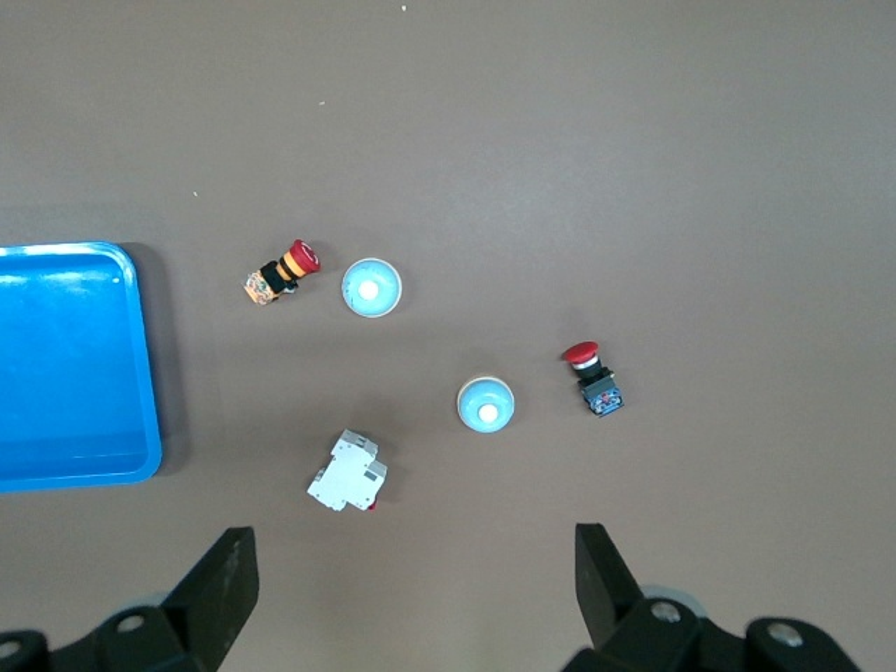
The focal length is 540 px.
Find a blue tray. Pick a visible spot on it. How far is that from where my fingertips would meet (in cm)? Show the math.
Where the fingertips would meet: at (415, 535), depth ≈ 16.4 cm
Blue tray: at (79, 426), depth ≈ 61.0 cm
Forward = object depth - fingertip depth = 61.0 - 16.4 = 44.6 cm
Right of the fingertips ≈ -41.3 cm
Down from the fingertips ≈ 4.0 cm
Total distance = √(forward² + right² + down²) = √(44.6² + (-41.3)² + 4.0²) = 60.9 cm
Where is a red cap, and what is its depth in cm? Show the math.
Location: (303, 255)
Edges: (293, 244), (316, 270)
Apparent span = √((316 - 293)² + (270 - 244)²) = 35 px
Real span ≈ 3.5 cm
Distance = focal length · real span / apparent span = 540 · 3.5 / 35 = 54.0 cm
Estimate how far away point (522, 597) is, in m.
0.655
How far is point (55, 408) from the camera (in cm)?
60.7
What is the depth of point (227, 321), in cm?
59.9
